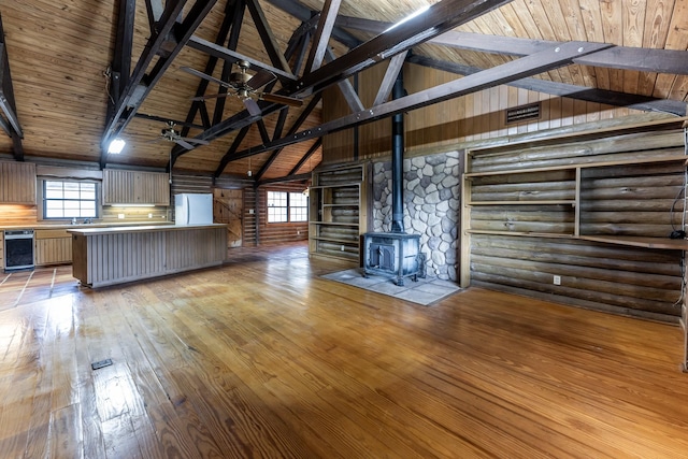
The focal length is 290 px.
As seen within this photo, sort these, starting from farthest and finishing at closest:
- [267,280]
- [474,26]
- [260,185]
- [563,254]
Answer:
[260,185] > [267,280] > [563,254] > [474,26]

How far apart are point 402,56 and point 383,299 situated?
11.3 feet

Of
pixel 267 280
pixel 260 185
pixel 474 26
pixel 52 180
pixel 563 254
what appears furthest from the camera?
pixel 260 185

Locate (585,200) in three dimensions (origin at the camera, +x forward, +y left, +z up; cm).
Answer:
(385, -322, 39)

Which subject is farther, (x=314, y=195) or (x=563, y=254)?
(x=314, y=195)

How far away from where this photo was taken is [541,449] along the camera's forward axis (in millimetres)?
1608

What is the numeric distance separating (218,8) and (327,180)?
405cm

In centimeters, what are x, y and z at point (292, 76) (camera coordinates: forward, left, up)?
(391, 69, 207)

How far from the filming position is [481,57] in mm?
4125

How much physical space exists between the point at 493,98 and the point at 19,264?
33.1 ft

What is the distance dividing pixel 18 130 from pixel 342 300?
24.0 ft

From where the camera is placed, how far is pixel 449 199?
206 inches

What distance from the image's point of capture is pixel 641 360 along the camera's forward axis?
2.59 meters

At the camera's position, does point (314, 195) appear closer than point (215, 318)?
No

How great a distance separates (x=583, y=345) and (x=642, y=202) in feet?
6.73

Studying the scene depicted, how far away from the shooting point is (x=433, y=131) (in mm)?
5410

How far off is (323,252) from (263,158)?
14.7 ft

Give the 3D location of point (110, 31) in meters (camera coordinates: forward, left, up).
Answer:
(4.93, 3.99, 3.38)

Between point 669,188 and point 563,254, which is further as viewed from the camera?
point 563,254

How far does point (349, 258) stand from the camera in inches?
283

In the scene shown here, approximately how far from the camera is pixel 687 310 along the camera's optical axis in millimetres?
2414

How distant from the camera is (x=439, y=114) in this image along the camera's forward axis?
5316 millimetres

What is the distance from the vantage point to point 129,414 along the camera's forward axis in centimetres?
189
